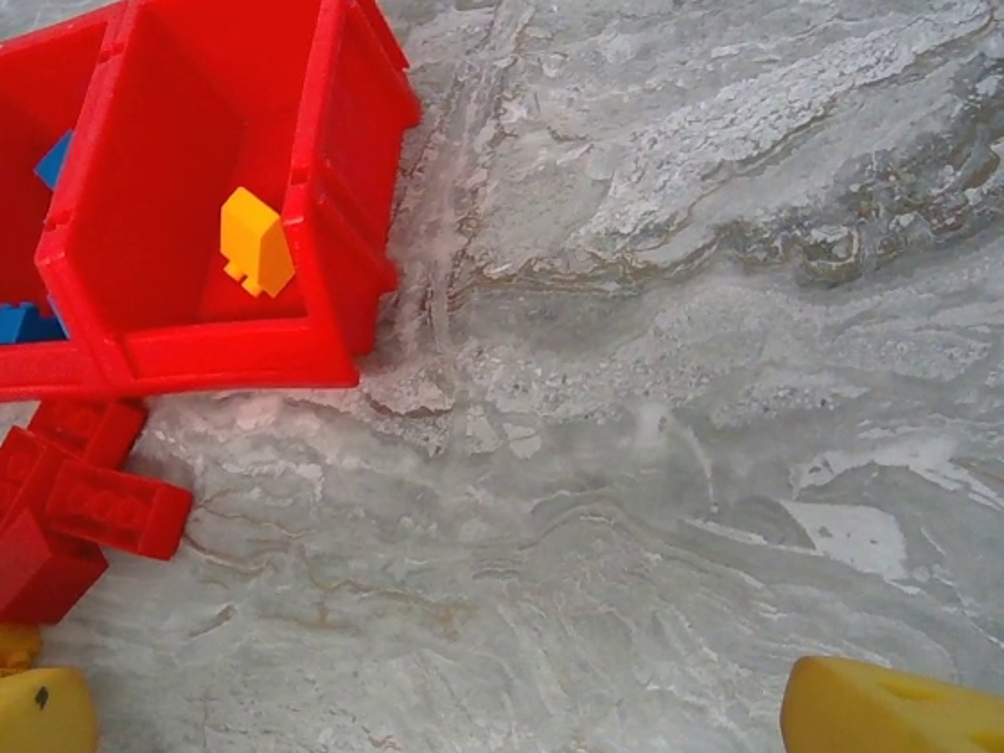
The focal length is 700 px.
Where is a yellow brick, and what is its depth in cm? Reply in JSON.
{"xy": [255, 247], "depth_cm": 30.7}
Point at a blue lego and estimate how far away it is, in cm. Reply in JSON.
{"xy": [8, 324], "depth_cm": 35.1}
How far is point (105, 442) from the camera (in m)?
0.32
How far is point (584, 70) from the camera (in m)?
0.31
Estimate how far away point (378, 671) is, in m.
0.26
